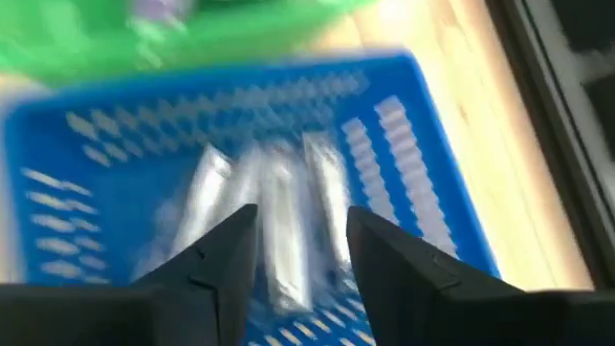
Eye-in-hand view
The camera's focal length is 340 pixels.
Can you tell me how I should move the hand, sideways, vertically and forward or back, to get to the green basket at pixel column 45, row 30?
a) right by 11.3 cm, up by 5.6 cm and forward by 6.3 cm
b) right by 11.3 cm, down by 5.6 cm and forward by 6.3 cm
c) left by 11.3 cm, down by 5.6 cm and forward by 6.3 cm
d) left by 11.3 cm, up by 5.6 cm and forward by 6.3 cm
-> d
